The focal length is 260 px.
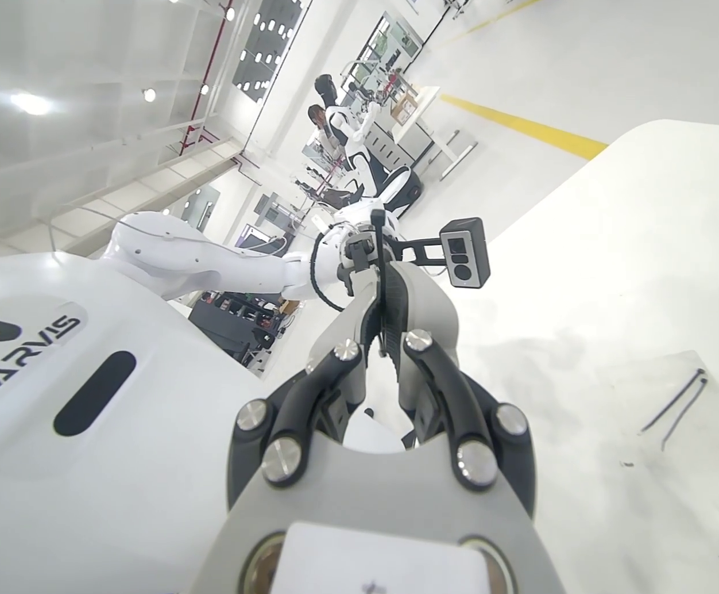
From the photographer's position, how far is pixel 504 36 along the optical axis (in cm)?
298.6

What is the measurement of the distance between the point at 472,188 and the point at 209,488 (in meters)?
2.33

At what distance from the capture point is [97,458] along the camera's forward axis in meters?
0.24

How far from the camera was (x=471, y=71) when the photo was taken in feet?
10.87

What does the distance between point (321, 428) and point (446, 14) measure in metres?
7.49

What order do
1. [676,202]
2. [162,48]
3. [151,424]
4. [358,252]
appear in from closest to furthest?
[358,252] → [151,424] → [676,202] → [162,48]

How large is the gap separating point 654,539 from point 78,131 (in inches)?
259.13

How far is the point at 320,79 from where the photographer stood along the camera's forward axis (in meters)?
2.33

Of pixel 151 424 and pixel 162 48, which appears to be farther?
pixel 162 48

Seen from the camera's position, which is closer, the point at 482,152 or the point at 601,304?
the point at 601,304

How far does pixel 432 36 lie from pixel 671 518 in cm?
731.4

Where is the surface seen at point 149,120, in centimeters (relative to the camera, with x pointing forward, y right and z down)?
(501.7, -395.3, -337.9)

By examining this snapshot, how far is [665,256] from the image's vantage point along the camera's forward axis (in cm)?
32.0

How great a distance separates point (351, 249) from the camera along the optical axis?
21.9 centimetres

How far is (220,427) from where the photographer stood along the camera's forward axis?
1.024 ft

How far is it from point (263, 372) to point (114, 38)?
540.0 centimetres

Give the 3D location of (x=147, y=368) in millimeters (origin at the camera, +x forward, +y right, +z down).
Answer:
(282, -208, 69)

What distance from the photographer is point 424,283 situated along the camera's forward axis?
4.15 inches

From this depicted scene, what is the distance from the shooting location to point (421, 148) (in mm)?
3268

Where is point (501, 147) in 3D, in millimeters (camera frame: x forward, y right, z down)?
(1935, 1187, -1245)

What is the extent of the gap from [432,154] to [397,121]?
0.87 meters

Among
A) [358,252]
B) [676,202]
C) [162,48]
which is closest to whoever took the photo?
[358,252]

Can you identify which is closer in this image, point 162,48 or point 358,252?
point 358,252
